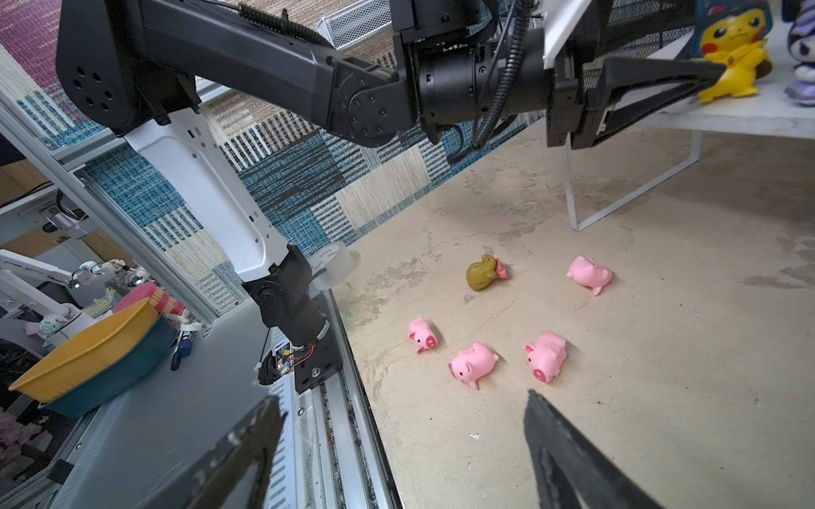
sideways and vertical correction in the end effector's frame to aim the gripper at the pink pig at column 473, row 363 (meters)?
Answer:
Go 0.075 m right and 0.140 m down.
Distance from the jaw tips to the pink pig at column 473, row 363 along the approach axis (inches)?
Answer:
Roughly 5.9 in ahead of the tips.
